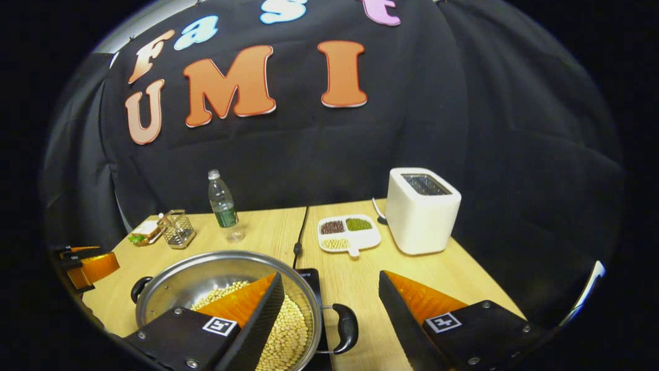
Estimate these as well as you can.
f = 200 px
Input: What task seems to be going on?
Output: A gripper seems to be working over a pan of beans, perhaps to cook or scoop them.
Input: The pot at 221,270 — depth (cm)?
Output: 28.0 centimeters.
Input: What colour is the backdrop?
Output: The backdrop is black.
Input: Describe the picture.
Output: A gripper with orange fingers reaches over a wooden table holding a metal pan of beans, a plastic bottle, a divided white dish and a white appliance, with colourful letters on a dark curtain behind.
